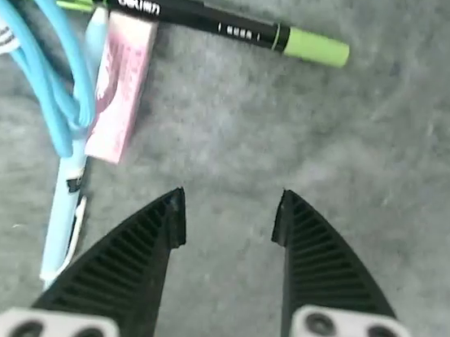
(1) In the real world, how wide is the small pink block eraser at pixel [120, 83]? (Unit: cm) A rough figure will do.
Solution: 2cm
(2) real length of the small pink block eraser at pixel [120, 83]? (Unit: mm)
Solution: 66mm
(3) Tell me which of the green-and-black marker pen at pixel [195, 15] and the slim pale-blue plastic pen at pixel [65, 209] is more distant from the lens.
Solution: The slim pale-blue plastic pen
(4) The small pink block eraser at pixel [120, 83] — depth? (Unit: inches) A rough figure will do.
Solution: 6in
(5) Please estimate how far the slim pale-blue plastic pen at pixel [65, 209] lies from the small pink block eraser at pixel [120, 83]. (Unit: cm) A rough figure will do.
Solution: 8cm
